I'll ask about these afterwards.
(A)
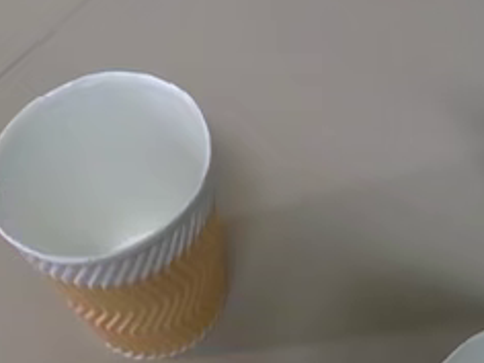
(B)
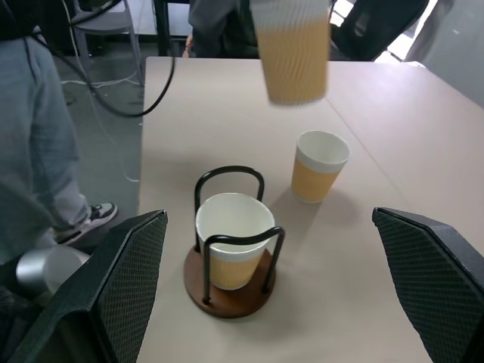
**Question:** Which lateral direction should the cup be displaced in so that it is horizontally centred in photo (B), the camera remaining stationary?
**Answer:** left

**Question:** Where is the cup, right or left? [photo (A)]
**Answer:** left

